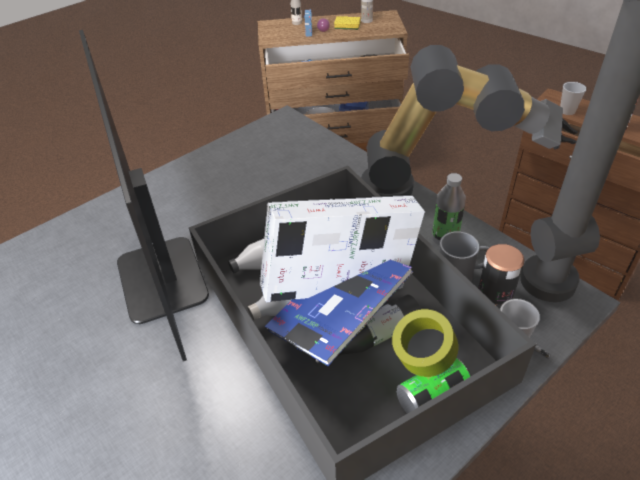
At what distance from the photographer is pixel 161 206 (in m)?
1.454

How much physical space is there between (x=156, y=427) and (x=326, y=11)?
4.005 meters

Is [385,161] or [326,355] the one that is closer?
[326,355]

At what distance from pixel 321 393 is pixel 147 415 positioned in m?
0.318

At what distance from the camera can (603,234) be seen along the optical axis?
215.0 cm

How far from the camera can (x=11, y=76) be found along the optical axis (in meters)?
3.848

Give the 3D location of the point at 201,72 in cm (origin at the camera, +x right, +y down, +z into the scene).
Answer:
(-78.5, -110.9, 378.6)

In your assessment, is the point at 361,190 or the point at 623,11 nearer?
the point at 623,11

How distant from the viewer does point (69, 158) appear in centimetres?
313.9

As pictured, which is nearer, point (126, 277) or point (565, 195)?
point (565, 195)

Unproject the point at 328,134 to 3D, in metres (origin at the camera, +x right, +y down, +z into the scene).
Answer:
(0.025, -0.306, 1.658)

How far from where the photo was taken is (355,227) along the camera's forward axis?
3.355 feet

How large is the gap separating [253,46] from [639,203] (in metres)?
2.864

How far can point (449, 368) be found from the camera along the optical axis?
1.002m

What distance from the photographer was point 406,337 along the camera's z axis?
102.6 cm

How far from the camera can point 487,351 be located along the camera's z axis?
3.608 ft

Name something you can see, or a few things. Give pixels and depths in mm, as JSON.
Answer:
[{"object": "monitor", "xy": [133, 263], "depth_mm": 1299}, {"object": "box", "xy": [333, 242], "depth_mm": 1028}]

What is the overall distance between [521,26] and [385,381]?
3.668m
